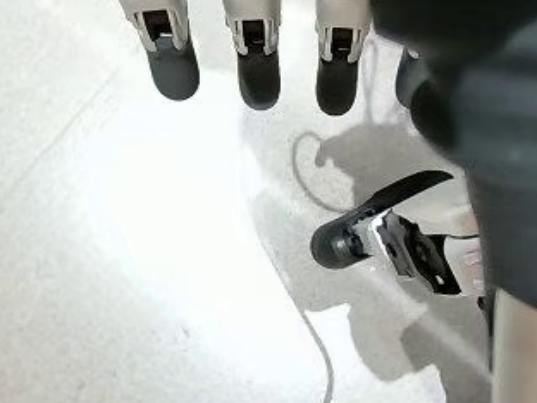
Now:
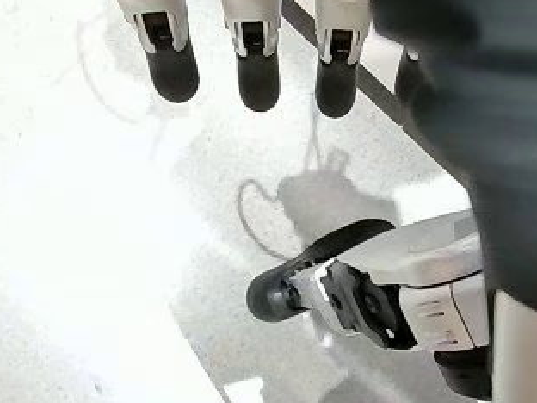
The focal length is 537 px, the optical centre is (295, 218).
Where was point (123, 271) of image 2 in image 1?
[204, 226]
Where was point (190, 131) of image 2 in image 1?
hidden
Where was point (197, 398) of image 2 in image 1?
[275, 342]
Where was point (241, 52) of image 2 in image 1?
on the gripper
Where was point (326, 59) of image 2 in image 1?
on the gripper
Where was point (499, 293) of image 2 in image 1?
on the gripper
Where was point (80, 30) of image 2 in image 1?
out of view
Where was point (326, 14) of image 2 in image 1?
on the gripper
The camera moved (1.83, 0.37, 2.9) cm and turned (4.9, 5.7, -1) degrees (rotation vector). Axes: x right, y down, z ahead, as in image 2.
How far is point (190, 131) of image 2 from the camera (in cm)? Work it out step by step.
Same point in image 1: hidden, so can't triangulate
Depth by eye: about 64.9 cm
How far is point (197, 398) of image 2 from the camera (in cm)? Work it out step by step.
Same point in image 1: (275, 342)
Lens distortion: small
Without the rotation = (275, 342) rotated by (-4.9, -5.7, 1) degrees = (217, 392)
Disparity in x = 217 - 197 = 20 px
Pixels from centre = 217 - 295 = -78 px
Depth = (focal length * move right - pixels from centre * move ahead) / disparity = (537 * 1.83 - (-78) * 2.9) / 20 = (982.71 - (-226.2)) / 20 = 1208.91 / 20 = 60.4 cm
